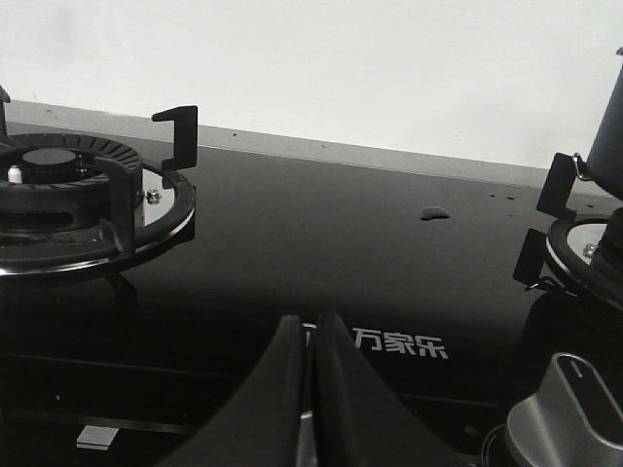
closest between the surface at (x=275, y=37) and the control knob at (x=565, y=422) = control knob at (x=565, y=422)
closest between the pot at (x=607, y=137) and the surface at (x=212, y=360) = surface at (x=212, y=360)
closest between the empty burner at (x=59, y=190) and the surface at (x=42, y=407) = surface at (x=42, y=407)
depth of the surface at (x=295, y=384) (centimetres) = 8
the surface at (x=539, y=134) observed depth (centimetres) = 57
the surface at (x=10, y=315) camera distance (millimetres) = 229
